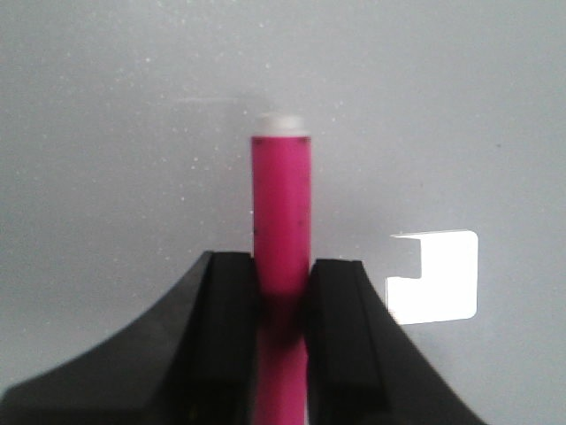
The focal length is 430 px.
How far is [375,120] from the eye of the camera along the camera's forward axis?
4.82 inches

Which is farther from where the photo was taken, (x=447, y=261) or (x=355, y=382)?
(x=447, y=261)

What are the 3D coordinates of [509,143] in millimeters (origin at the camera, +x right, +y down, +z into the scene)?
(65, -14, 127)

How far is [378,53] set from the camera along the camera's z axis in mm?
119

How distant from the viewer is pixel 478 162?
12.7 cm

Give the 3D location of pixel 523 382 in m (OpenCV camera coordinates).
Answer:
(0.076, 0.060, 0.139)

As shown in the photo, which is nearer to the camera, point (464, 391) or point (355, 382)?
point (355, 382)

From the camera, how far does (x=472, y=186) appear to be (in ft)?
0.420

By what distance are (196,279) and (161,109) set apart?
4.8 centimetres

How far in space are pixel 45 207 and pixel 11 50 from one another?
4.2cm

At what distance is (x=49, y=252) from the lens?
121 millimetres

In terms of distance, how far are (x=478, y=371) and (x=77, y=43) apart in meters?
0.150

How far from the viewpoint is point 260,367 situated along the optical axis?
11.0 cm

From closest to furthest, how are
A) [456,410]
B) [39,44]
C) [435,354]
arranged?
[456,410], [39,44], [435,354]

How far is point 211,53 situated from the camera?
116 mm

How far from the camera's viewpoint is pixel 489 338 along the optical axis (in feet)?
0.446

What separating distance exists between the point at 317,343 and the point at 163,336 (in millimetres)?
31

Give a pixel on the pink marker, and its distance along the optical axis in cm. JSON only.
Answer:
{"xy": [281, 213], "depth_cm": 10.2}
